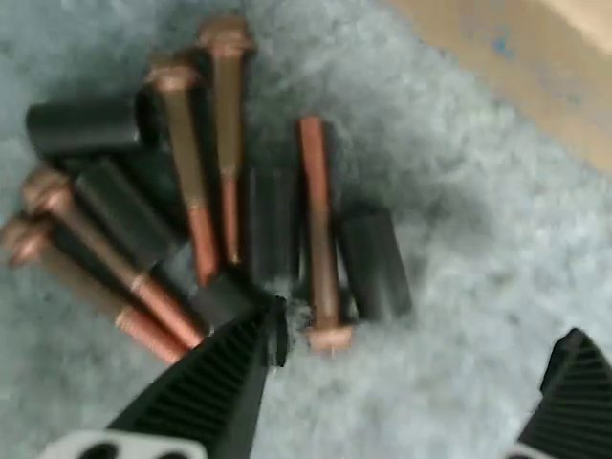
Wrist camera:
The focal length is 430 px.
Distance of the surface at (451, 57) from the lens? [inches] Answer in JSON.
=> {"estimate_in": 5.5}
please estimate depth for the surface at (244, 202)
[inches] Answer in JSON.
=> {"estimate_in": 5.5}
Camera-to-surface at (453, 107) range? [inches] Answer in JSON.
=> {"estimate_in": 5.6}
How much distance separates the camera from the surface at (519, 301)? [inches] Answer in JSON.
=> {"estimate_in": 5.8}
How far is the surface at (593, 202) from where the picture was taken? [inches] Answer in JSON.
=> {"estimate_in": 5.6}
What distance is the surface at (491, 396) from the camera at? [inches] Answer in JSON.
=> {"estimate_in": 5.9}
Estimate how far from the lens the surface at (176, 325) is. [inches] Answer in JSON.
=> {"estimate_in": 5.7}
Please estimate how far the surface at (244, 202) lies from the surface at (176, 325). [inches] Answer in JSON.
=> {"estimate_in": 1.9}
